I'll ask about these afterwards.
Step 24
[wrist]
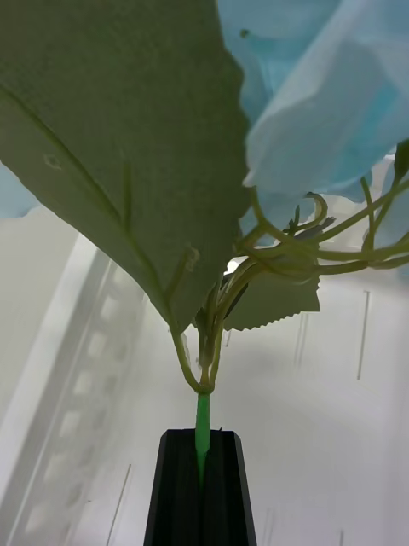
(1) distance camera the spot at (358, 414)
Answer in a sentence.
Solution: Relative to the camera, the spot at (358, 414) sits at a depth of 257 mm.
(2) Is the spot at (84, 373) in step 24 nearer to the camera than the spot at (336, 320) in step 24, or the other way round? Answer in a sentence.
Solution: In the comparison between the spot at (336, 320) in step 24 and the spot at (84, 373) in step 24, the closer to the camera is the spot at (84, 373) in step 24.
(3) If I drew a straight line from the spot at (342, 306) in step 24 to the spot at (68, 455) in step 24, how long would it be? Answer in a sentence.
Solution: The spot at (342, 306) in step 24 and the spot at (68, 455) in step 24 sit about 246 mm from each other.
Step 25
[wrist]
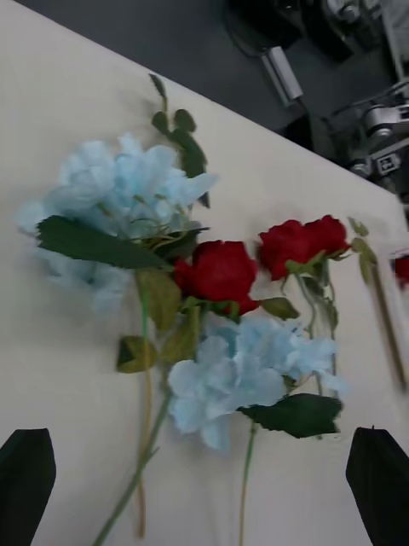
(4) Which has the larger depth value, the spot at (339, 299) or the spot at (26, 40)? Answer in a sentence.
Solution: Measured from the camera, the farther of the spot at (339, 299) and the spot at (26, 40) is the spot at (339, 299).
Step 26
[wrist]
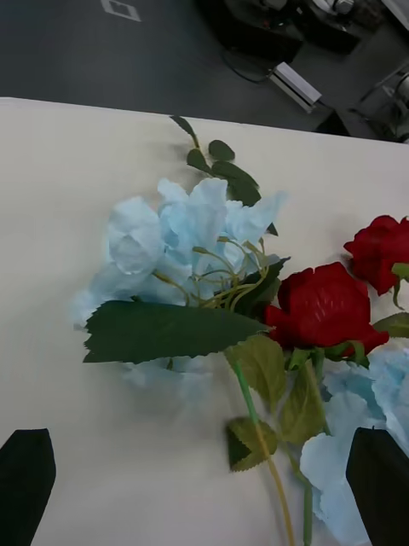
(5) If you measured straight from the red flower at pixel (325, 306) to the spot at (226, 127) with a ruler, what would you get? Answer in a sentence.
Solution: The direct distance between the red flower at pixel (325, 306) and the spot at (226, 127) works out to 278 mm.
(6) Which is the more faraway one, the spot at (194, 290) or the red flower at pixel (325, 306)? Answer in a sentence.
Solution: Of the two, the spot at (194, 290) and the red flower at pixel (325, 306), the farther is the red flower at pixel (325, 306).
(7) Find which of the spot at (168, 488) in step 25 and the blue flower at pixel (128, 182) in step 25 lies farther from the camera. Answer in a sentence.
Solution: Looking at the spot at (168, 488) in step 25 and the blue flower at pixel (128, 182) in step 25, the one further back is the spot at (168, 488) in step 25.
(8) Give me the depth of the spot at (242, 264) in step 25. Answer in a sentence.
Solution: The estimated depth of the spot at (242, 264) in step 25 from the camera is 314 mm.
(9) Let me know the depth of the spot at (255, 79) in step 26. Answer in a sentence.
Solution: From where the picture was taken, the spot at (255, 79) in step 26 is about 2261 mm away.
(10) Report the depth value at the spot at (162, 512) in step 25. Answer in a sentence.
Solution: The spot at (162, 512) in step 25 sits 283 mm from the camera.
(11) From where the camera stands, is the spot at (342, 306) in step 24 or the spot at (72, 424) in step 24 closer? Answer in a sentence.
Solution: In the comparison between the spot at (342, 306) in step 24 and the spot at (72, 424) in step 24, the closer to the camera is the spot at (72, 424) in step 24.
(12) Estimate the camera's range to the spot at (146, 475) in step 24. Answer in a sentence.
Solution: Looking through the camera, the spot at (146, 475) in step 24 is about 253 mm away.
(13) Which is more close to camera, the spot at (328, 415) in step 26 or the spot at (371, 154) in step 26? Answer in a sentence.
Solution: Of the spot at (371, 154) in step 26 and the spot at (328, 415) in step 26, the one nearer the lens is the spot at (328, 415) in step 26.
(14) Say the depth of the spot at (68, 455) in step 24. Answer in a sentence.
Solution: From the lens, the spot at (68, 455) in step 24 is about 242 mm away.
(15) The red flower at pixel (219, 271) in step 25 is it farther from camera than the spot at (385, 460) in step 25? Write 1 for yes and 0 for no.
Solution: 1
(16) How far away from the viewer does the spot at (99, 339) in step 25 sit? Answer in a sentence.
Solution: Along the camera's viewing axis, the spot at (99, 339) in step 25 is 282 mm out.
